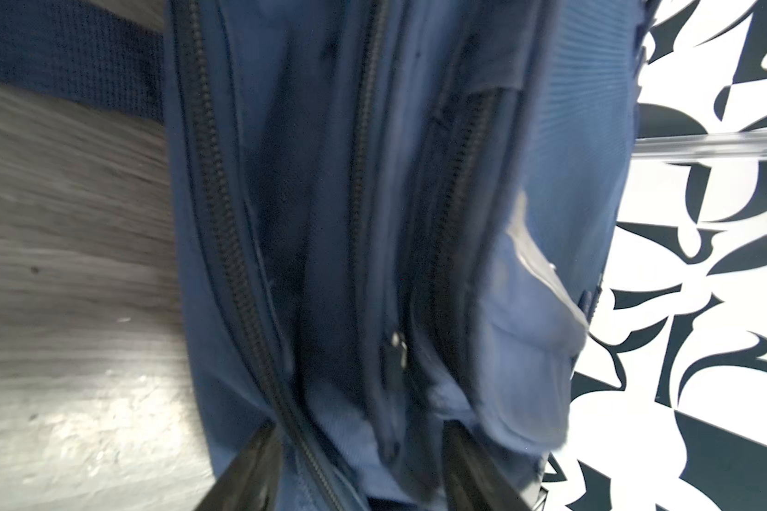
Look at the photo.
> What is the remaining forward travel for the fingers to reach the padded shoulder strap?
Options: 10.4 centimetres | 4.1 centimetres | 6.5 centimetres
4.1 centimetres
> What is the remaining forward travel for the fingers to reach the bag at <400, 146>? Measure in cm.
1.2 centimetres
> In the wrist camera's image, what's the vertical gap between the bag at <400, 146> and the gripper's pointing direction?
Options: up 7.9 centimetres | down 7.9 centimetres
up 7.9 centimetres
> In the image seen by the wrist camera, must the arm shift upward or downward to aim at the padded shoulder strap?
Options: up | down
up
> In the left-right direction, how far is the padded shoulder strap from the fingers?
Options: right 7.9 centimetres | left 7.9 centimetres
left 7.9 centimetres
